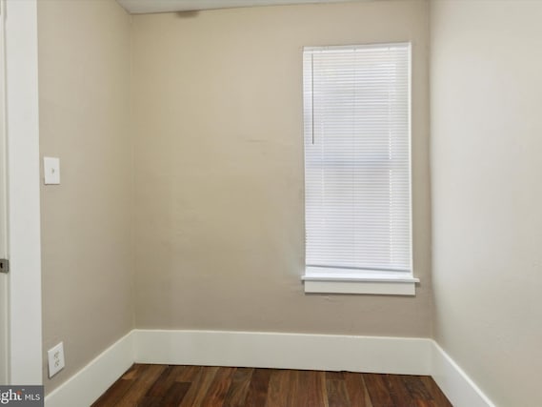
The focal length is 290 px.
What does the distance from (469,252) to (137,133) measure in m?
2.07

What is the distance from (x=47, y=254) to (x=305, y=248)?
1.34 meters

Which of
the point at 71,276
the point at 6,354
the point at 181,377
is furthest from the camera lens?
the point at 181,377

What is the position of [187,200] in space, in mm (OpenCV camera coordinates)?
(-552, -19, 1970)

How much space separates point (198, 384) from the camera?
1.73m

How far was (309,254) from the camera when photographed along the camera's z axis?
1913 millimetres

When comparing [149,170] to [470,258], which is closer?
[470,258]

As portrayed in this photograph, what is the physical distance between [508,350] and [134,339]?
206cm

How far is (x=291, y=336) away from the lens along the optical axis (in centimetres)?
187

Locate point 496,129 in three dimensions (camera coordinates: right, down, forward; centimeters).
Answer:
(92, -30, 115)

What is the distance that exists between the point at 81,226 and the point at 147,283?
618mm

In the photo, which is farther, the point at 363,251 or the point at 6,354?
the point at 363,251

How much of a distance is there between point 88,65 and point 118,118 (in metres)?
0.33

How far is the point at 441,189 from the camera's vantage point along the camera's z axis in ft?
5.37

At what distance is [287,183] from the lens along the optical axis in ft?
6.23

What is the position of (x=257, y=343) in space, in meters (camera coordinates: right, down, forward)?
(-0.08, 0.90, 1.89)

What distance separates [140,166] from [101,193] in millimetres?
353

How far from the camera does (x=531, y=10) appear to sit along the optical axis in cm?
97

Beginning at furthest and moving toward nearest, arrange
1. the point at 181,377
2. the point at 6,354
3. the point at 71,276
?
the point at 181,377 → the point at 71,276 → the point at 6,354

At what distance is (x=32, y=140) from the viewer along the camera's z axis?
1.28 metres

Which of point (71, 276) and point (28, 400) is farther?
point (71, 276)

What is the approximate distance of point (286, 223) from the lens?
190cm

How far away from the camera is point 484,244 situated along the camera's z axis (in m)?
1.24
